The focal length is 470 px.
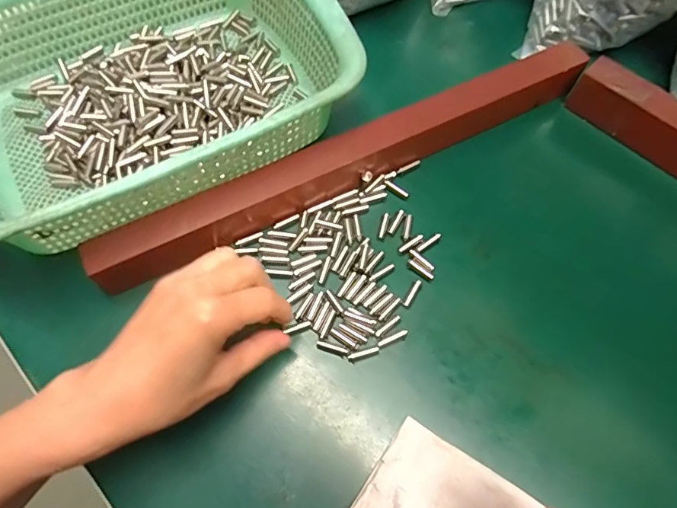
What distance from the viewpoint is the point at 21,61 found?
37.9cm

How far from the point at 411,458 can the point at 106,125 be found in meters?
0.32

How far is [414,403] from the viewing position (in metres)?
0.30

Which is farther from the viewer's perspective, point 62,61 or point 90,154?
point 62,61

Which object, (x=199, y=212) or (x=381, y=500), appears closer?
(x=381, y=500)

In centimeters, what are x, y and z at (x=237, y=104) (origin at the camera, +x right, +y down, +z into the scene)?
(-8.1, -11.9, 37.0)

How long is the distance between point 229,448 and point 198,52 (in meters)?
0.31

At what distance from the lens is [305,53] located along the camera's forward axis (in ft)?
1.25

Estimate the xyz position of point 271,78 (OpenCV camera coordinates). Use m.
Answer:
(-0.057, -0.149, 0.393)

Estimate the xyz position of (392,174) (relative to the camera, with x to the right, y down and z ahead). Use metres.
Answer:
(0.042, -0.062, 0.360)

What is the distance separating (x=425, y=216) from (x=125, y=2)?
305 millimetres

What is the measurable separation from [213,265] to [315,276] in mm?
84

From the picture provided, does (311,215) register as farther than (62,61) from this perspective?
No

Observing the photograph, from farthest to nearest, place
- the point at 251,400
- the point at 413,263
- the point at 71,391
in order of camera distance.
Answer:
the point at 413,263 → the point at 251,400 → the point at 71,391

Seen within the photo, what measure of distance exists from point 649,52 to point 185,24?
41.1 cm

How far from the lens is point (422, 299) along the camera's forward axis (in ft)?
1.06

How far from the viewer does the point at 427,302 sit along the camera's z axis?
0.32 meters

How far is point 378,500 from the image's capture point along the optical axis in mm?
269

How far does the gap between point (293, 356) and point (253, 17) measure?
308 millimetres

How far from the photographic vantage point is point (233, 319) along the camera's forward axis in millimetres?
240

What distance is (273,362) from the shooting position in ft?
1.00

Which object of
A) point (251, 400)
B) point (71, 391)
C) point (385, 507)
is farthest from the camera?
point (251, 400)

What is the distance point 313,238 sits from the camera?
33.9 centimetres
